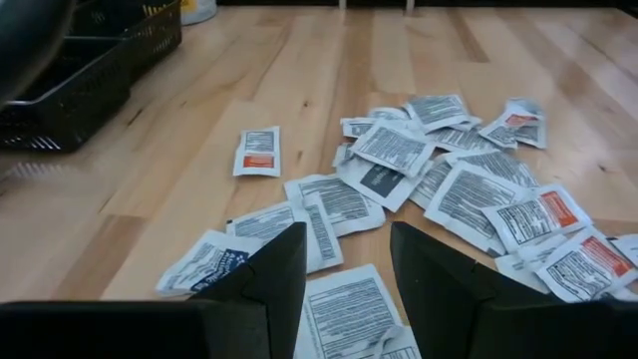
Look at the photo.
Input: To get the white packet located at x=257, y=154 farther from the gripper, should someone slide it left or right in the camera image?
Output: Left.
Input: From which side should air be blown at the basket located at x=63, y=109 to move it away from the photo's middle, right or left?
Output: Right.
Input: From the camera's view, is it false that the white packet located at x=257, y=154 is to the left of the gripper?
Output: No.
